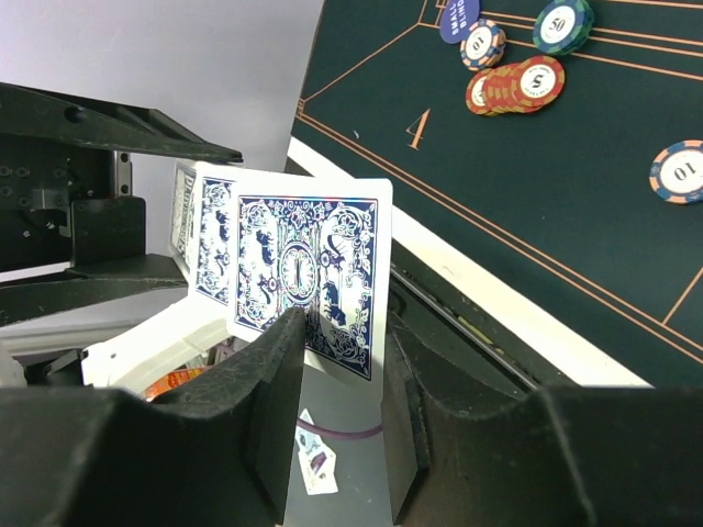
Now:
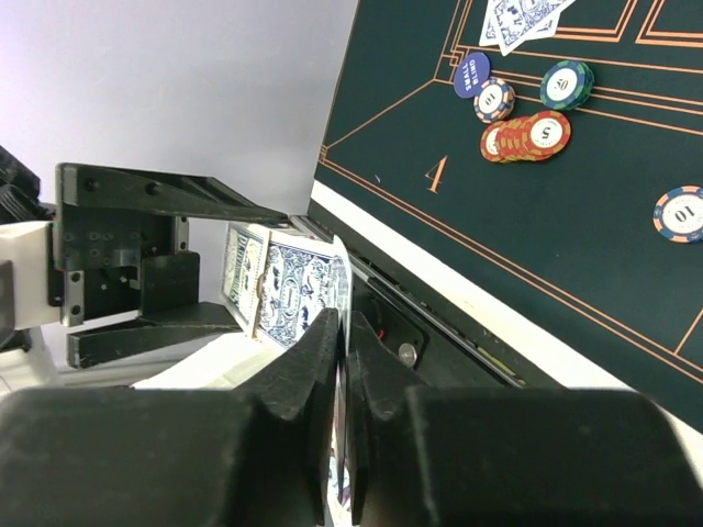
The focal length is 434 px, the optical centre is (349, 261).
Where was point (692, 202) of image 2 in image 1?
[694, 158]
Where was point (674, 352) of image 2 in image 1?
[662, 323]
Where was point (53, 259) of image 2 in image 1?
out of view
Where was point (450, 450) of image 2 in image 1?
on the gripper
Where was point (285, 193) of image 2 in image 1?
[261, 150]
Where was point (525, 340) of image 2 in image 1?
[505, 308]
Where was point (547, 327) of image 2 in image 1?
[529, 294]
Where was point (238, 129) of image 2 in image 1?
[208, 77]
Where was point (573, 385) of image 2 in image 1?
[553, 356]
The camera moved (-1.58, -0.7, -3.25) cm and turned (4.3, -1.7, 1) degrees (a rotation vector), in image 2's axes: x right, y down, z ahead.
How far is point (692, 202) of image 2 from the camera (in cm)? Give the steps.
Same point in image 1: (694, 158)
Lens distortion: small
Corrected for the turn = (694, 158) rotated by (-4.3, 1.7, -1) degrees = (708, 184)
Disparity in y = 184 - 202 = -18 px
Pixels from centre = 184 - 261 = -77 px
Depth = (focal length * move down - pixels from centre * move ahead) / disparity = (434 * (-0.7) - (-77) * (-3.25)) / (-18) = (-303.8 - 250.25) / (-18) = -554.05 / (-18) = 30.8 cm
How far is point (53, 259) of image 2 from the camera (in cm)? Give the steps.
Same point in image 1: out of view, so can't triangulate
Estimated depth ~ 24.8 cm
